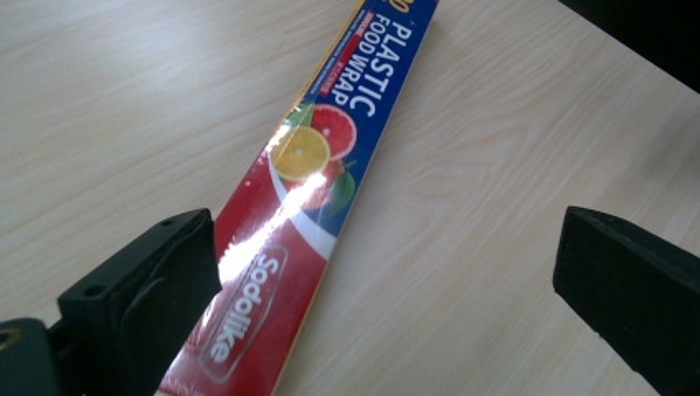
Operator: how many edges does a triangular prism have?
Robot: nine edges
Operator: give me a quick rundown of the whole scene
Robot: A long red and blue box of plastic food wrap lies diagonally on a light wood-grain surface. Black gripper jaws show at the lower left and right edges, and there's a dark area in the top right corner.
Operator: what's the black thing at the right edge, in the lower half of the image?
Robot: a gripper jaw
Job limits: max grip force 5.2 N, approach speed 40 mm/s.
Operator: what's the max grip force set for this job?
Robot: The max grip force is 5.2 N.
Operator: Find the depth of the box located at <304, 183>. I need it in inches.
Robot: 6.4 in.
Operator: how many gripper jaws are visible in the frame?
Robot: Two gripper jaws are visible, one on each side.
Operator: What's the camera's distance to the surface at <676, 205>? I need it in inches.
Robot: 10.4 in.
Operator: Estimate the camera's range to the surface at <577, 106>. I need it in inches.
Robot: 11.7 in.
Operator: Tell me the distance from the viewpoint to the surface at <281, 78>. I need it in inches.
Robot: 10.4 in.
